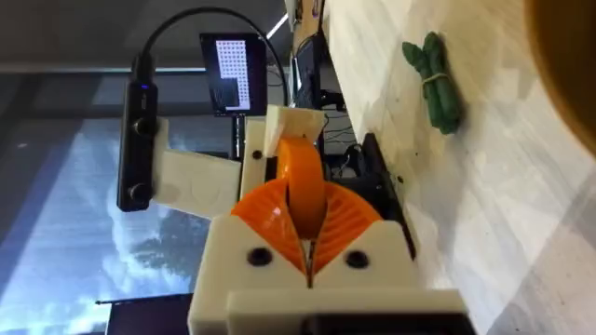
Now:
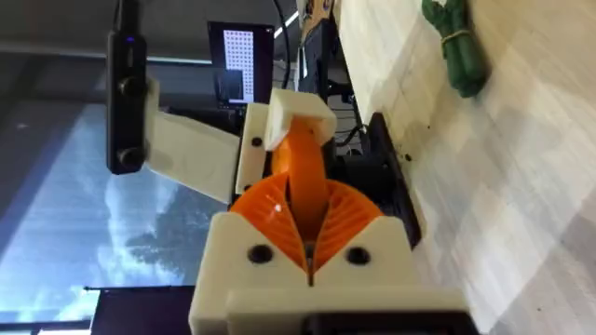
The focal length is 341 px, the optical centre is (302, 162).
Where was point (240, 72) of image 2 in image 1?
[235, 79]
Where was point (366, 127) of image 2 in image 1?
[360, 146]
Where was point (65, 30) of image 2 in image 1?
[58, 46]
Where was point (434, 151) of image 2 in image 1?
[422, 177]
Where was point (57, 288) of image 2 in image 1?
[67, 301]
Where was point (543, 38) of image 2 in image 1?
[508, 91]
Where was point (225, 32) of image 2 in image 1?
[218, 42]
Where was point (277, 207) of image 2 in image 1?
moved
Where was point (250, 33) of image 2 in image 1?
[243, 42]
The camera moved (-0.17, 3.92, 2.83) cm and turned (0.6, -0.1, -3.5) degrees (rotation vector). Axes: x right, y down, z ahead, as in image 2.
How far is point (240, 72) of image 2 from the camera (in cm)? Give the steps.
Match in image 1: (235, 79)
Lens distortion: small
Corrected for the turn = (235, 79) rotated by (-0.6, 0.1, 3.5) degrees = (241, 79)
Disparity in y = 79 - 72 = 7 px, too small to triangulate
Depth by eye: about 205.5 cm
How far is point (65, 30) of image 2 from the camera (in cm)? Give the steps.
Match in image 1: (58, 46)
Lens distortion: small
Corrected for the turn = (58, 46) rotated by (-0.6, 0.1, 3.5) degrees = (67, 36)
Disparity in y = 36 - 30 = 6 px, too small to triangulate
Depth by eye: about 308.6 cm
